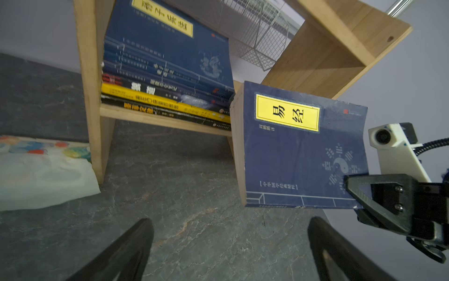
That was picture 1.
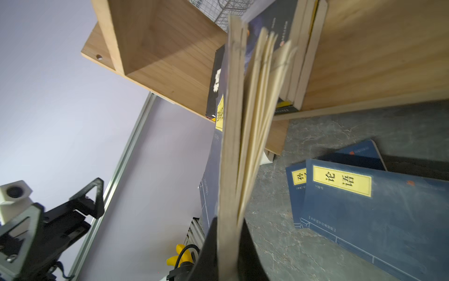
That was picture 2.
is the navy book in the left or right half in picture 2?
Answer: Right.
